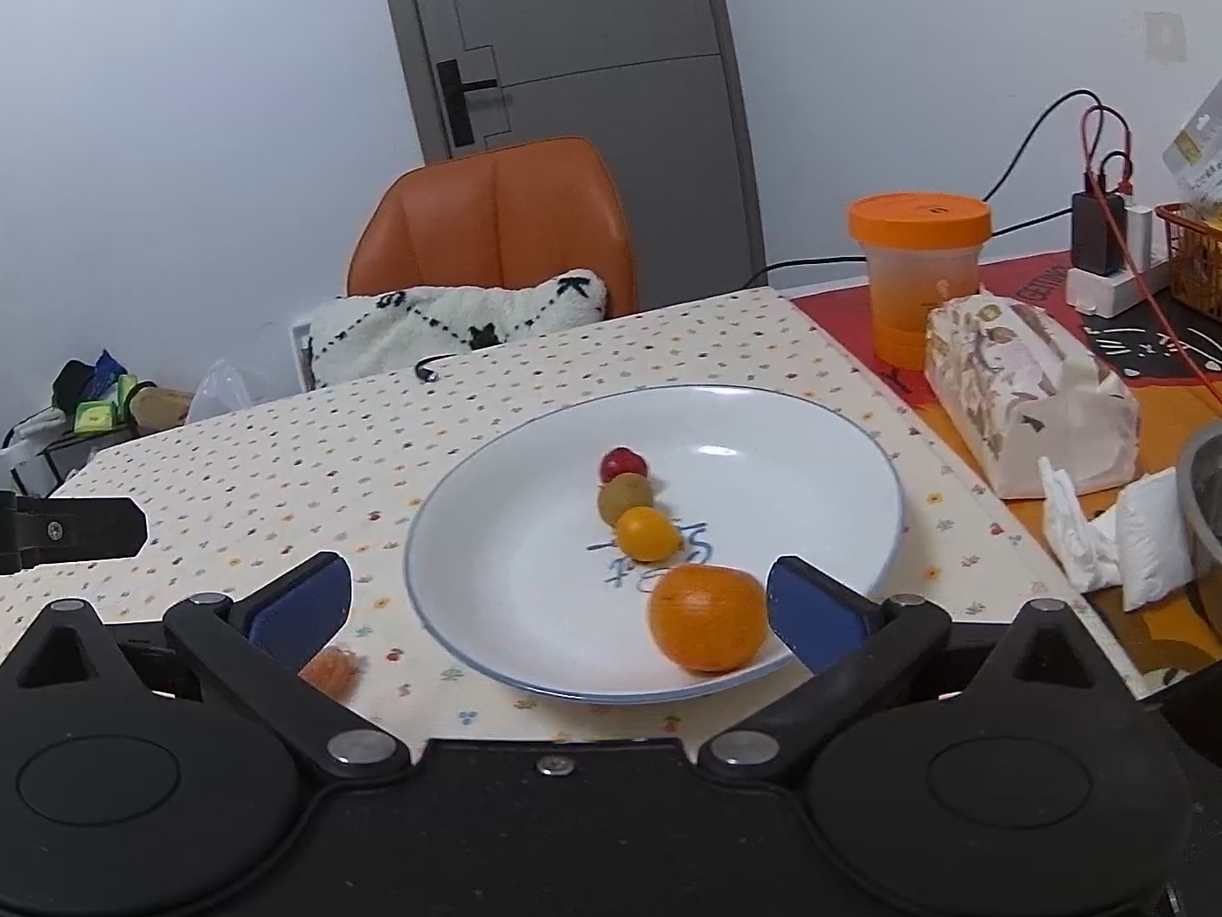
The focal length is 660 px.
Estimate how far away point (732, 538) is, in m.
0.278
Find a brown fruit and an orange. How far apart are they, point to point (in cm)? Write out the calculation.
Brown fruit: at (631, 489), depth ≈ 29.1 cm
Orange: at (646, 533), depth ≈ 26.6 cm
Offset across the image ≈ 1.6 cm
Depth offset = 29.1 - 26.6 = 2.5 cm
Distance = sqrt(offset across the image^2 + depth offset^2) = sqrt(1.6^2 + 2.5^2) = 3.0 cm
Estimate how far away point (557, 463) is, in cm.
33.7
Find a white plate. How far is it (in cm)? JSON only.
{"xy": [515, 568], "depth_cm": 29.1}
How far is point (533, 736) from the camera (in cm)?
21.1
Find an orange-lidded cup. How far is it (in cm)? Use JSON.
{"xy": [922, 241], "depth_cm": 34.5}
